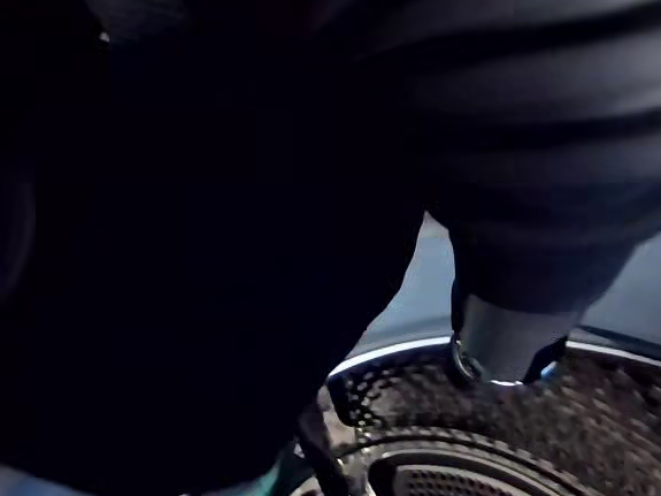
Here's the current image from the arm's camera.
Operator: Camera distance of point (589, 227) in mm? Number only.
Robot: 70
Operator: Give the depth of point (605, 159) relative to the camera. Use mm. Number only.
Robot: 59
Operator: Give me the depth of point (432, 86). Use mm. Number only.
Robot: 58
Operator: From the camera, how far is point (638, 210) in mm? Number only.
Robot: 67
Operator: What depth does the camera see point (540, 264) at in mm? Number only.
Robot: 82
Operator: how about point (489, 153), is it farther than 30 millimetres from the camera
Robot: yes
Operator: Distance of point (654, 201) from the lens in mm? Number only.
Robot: 66
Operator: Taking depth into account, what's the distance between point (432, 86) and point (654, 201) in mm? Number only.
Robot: 50
